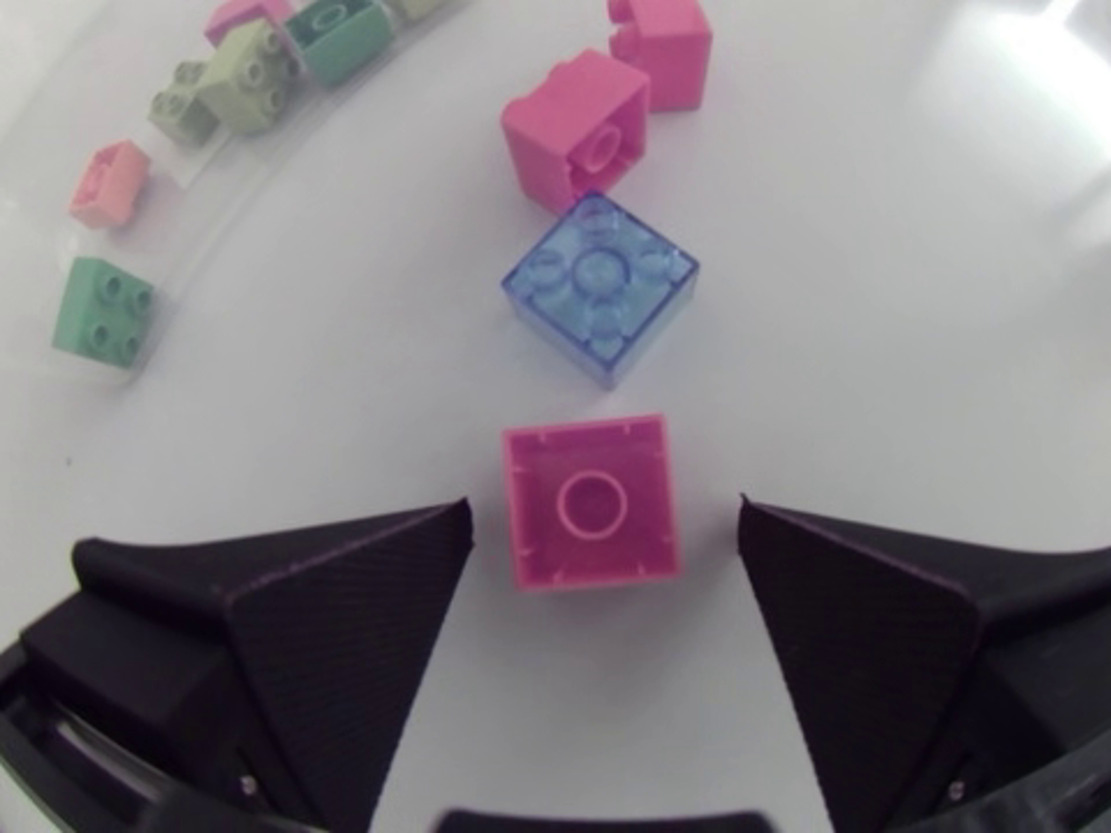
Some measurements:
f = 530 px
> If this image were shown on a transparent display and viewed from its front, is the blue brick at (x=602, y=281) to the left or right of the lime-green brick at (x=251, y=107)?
right
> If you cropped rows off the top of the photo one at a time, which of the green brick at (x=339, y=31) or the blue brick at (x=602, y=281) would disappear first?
the green brick
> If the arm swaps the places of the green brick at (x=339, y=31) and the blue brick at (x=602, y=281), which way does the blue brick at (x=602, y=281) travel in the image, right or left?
left
